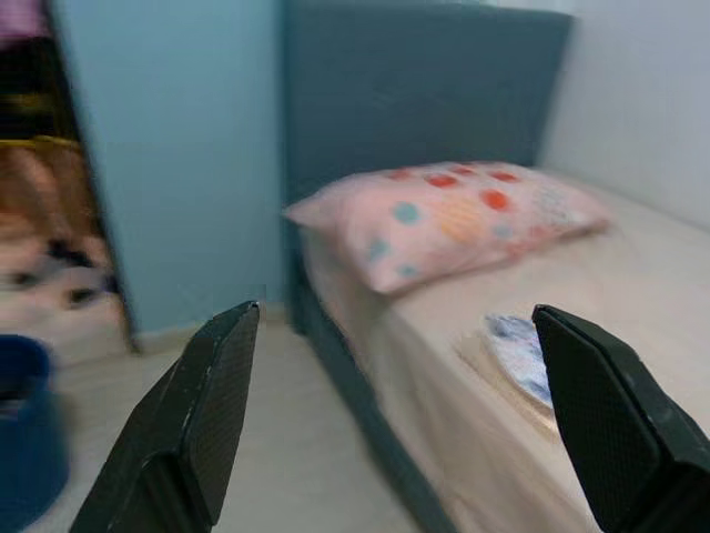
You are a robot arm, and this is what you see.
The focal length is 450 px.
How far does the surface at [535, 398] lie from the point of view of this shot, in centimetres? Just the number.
56.6
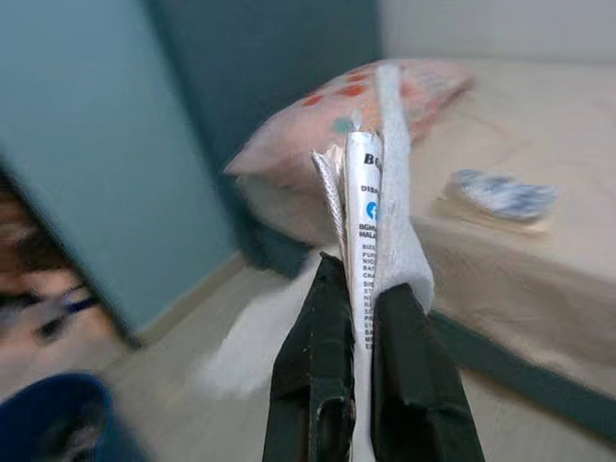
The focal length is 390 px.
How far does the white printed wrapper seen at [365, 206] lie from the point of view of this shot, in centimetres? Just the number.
9.6
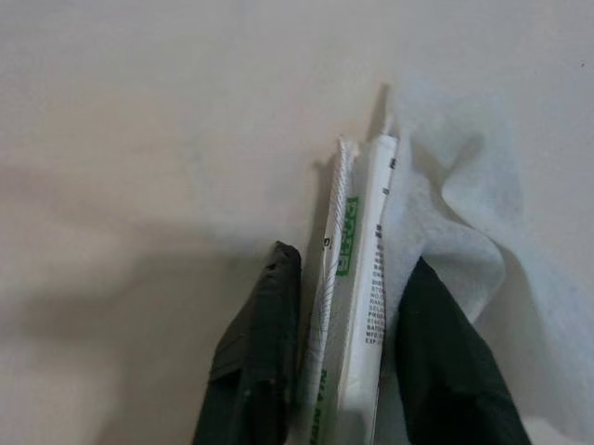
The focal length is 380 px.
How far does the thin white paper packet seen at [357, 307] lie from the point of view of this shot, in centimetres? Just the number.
7.7
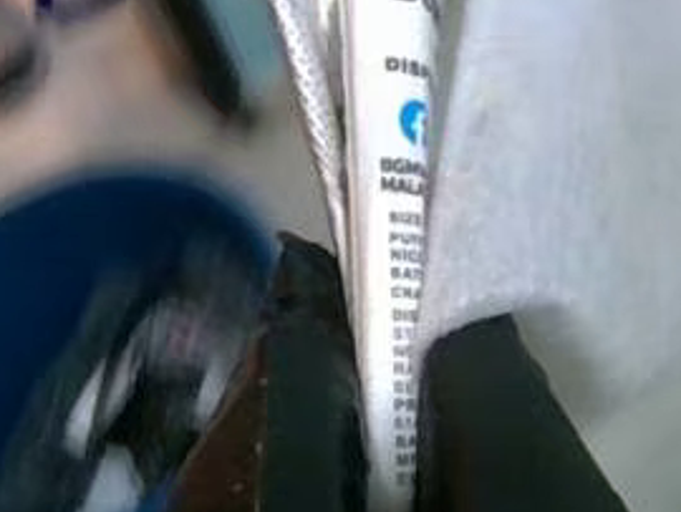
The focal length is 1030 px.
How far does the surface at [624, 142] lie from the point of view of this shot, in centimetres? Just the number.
10.7
